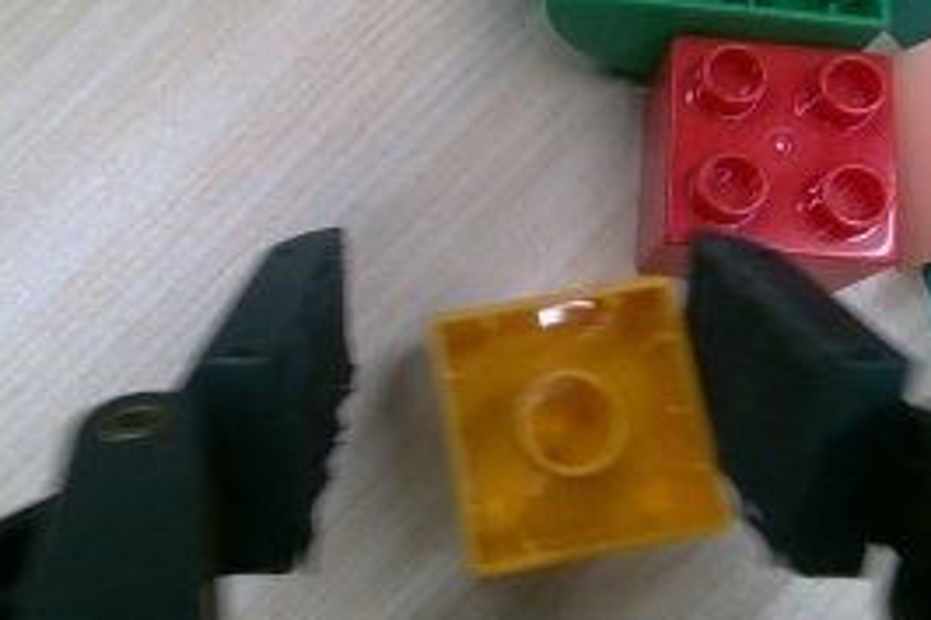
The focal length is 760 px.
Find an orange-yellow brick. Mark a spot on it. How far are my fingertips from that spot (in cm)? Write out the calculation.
Where the fingertips would meet: pixel (516, 303), depth ≈ 11.4 cm
Orange-yellow brick: pixel (572, 401), depth ≈ 9.8 cm
Ahead = object depth − fingertip depth = 9.8 − 11.4 = -1.6 cm
Right of the fingertips ≈ 0.6 cm
Down from the fingertips ≈ 1.2 cm
Straight-line distance = √(ahead² + right² + down²) = √((-1.6)² + 0.6² + 1.2²) = 2.1 cm
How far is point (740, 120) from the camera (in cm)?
10.8
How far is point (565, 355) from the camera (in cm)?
10.2
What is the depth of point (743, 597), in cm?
10.9
